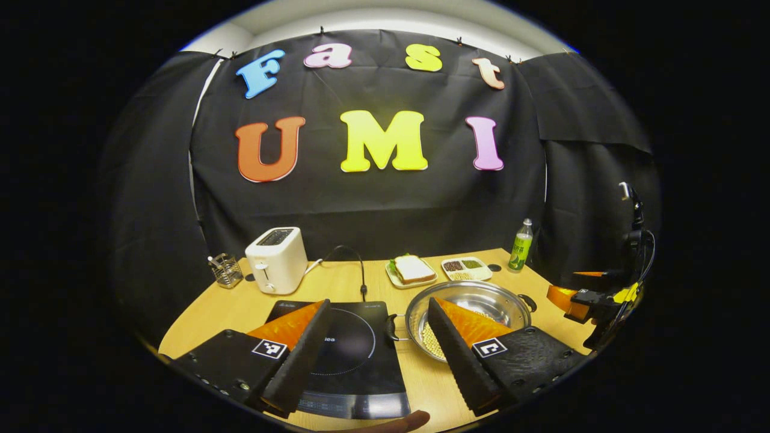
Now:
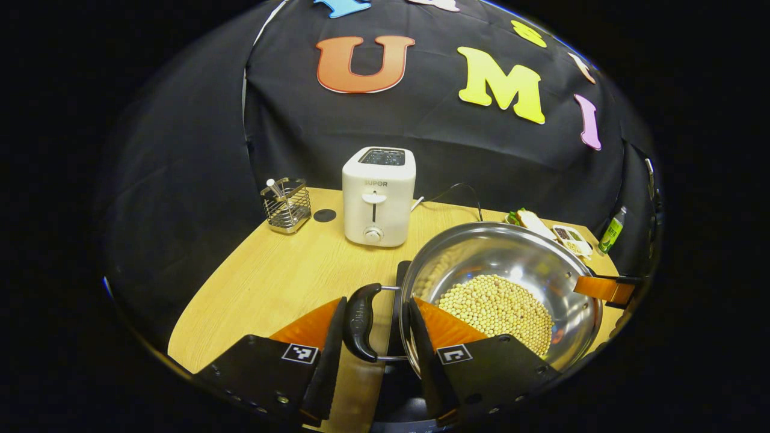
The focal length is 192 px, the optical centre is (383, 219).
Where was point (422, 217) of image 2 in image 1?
[316, 274]
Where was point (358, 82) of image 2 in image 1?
[266, 171]
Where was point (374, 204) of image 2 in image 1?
[263, 270]
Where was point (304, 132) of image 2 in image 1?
[237, 214]
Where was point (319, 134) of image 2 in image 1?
[246, 216]
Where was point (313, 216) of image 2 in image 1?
[244, 277]
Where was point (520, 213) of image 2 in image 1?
[397, 259]
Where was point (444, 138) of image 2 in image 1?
[333, 208]
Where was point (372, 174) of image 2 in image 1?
[258, 253]
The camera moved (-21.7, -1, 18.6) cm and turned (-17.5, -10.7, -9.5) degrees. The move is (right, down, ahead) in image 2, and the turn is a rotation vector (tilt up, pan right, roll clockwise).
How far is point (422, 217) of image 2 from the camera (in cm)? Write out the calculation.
In image 1: (316, 274)
Lens distortion: too large to triangulate
Depth by eye ~ 46.8 cm
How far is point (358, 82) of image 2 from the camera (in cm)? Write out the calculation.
In image 1: (266, 171)
Lens distortion: too large to triangulate
Depth by eye ~ 42.3 cm
